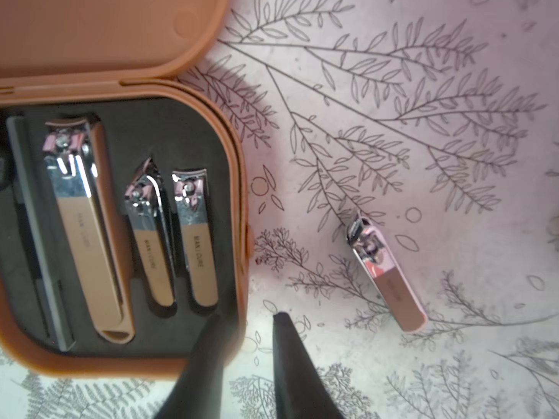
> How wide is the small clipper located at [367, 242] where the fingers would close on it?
roughly 1.1 centimetres
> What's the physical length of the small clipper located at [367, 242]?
roughly 5.4 centimetres
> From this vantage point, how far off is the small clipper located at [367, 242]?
roughly 9.7 centimetres
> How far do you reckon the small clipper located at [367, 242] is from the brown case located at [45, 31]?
roughly 13.4 centimetres
